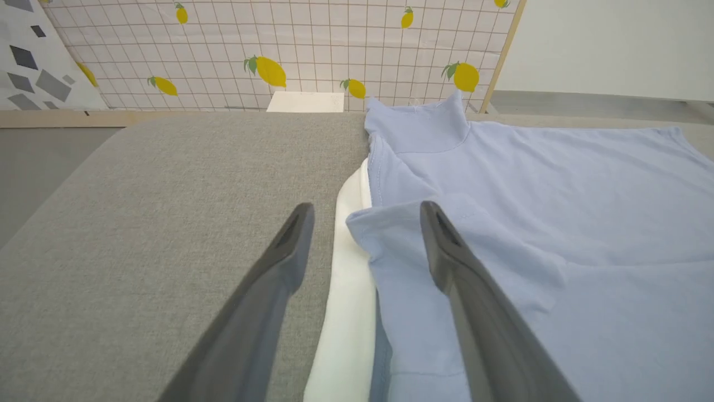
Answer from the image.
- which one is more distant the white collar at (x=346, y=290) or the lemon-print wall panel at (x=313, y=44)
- the lemon-print wall panel
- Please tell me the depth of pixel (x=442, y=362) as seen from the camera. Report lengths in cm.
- Its depth is about 16.3 centimetres.
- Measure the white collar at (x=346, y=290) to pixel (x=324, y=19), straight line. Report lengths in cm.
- I'd say 70.2 centimetres.
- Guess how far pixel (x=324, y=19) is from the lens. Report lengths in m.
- Roughly 0.676 metres from the viewpoint.
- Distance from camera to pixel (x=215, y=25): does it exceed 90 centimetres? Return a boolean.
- False
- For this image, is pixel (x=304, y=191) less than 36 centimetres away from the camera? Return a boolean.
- True
